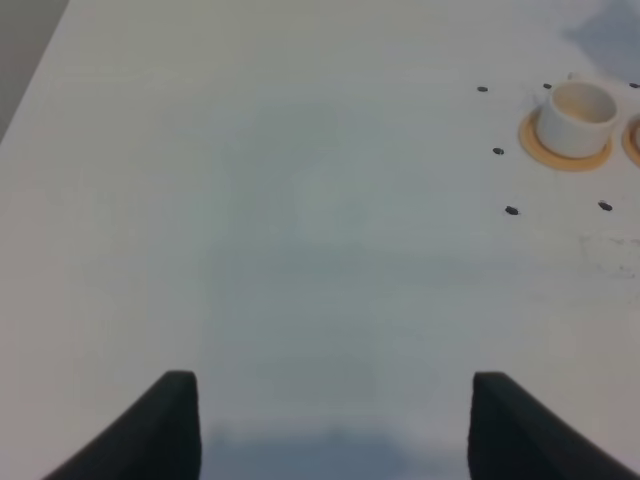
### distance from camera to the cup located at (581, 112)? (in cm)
44.1 cm

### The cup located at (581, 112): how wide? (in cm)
5.0 cm

